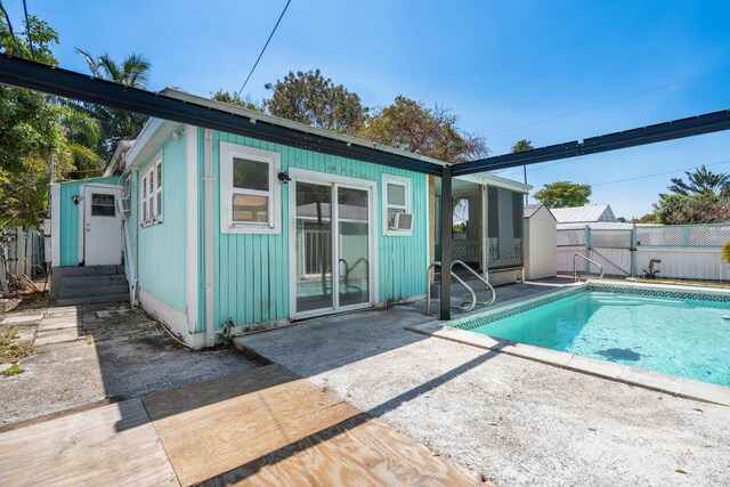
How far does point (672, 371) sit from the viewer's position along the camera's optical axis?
14.2ft

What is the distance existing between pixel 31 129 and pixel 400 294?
21.9ft

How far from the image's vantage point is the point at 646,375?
2818 millimetres

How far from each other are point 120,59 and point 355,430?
25.0 meters

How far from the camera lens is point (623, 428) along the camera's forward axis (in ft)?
6.75

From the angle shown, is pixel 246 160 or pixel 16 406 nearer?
pixel 16 406

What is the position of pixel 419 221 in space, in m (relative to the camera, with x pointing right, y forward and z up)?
(1.08, 6.70, 0.43)

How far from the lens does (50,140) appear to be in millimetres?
5727

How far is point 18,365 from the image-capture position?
3.43 meters

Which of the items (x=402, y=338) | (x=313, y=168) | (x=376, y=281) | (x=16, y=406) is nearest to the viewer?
(x=16, y=406)

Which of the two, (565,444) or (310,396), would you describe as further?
(310,396)

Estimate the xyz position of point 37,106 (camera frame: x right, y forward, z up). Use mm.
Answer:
(-5336, 5449, 2227)

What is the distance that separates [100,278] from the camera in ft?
24.4

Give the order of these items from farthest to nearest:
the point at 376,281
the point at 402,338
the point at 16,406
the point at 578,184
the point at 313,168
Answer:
1. the point at 578,184
2. the point at 376,281
3. the point at 313,168
4. the point at 402,338
5. the point at 16,406

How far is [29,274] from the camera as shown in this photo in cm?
966

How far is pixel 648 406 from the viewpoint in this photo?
2340mm

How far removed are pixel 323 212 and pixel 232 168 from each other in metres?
1.49

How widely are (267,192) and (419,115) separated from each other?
512 inches

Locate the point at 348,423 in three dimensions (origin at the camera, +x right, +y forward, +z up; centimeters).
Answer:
(-11, 216, -116)

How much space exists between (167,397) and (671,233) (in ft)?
47.0

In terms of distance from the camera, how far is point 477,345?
3736mm

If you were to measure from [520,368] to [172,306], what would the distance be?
4.37 metres

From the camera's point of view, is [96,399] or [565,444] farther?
[96,399]
